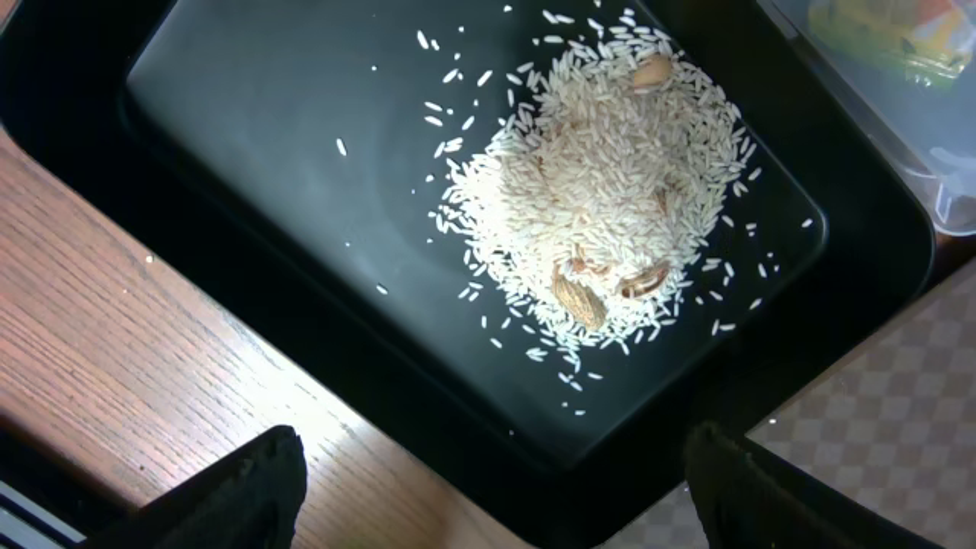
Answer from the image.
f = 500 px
* **distance from fingertips to the black tray at <565, 478>:** 15 cm
